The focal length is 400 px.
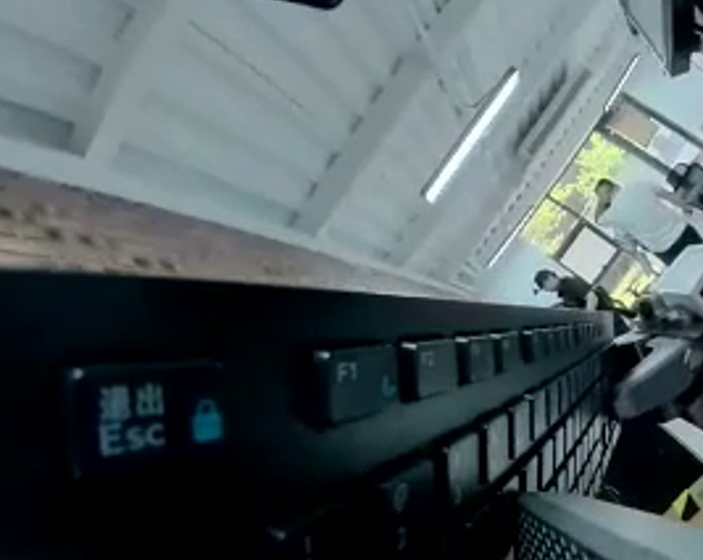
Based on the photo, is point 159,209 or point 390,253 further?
point 390,253

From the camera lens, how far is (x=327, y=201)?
2.66m

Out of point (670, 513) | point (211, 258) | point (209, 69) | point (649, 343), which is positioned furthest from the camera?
point (209, 69)

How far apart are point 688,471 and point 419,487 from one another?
1041 mm

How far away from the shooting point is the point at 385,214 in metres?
3.61

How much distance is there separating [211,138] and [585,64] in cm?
483.5

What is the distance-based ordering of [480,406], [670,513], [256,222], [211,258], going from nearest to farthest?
[480,406]
[670,513]
[211,258]
[256,222]

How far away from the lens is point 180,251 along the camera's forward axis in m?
1.09

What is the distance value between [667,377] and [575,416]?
0.574 feet

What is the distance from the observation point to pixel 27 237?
66.8cm

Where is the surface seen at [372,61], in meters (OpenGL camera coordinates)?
(0.125, 1.329, -2.275)

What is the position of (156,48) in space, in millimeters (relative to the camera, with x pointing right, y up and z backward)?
(-672, 816, -1217)

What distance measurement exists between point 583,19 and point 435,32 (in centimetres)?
245.8

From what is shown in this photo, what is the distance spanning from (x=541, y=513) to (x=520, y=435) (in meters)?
0.03

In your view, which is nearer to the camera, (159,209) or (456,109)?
(159,209)

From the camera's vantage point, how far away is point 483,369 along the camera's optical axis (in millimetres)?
119

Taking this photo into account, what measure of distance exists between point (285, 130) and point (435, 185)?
135.4cm

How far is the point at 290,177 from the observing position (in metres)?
2.42

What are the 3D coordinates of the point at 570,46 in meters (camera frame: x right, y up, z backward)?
(2.359, 2.597, -3.736)

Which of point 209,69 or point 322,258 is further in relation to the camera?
point 322,258

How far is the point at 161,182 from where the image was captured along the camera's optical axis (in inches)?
69.38

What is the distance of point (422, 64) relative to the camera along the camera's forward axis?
2437 millimetres

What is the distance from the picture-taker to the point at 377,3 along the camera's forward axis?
2002 millimetres
